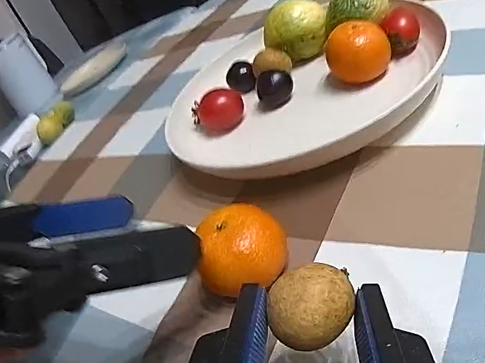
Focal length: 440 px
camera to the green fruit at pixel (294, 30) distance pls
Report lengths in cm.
30.9 cm

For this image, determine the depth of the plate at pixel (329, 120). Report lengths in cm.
26.7 cm

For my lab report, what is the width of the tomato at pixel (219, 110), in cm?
3.6 cm

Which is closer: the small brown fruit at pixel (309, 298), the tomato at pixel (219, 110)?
The small brown fruit

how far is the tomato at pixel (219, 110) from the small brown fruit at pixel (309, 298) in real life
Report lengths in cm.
19.8 cm

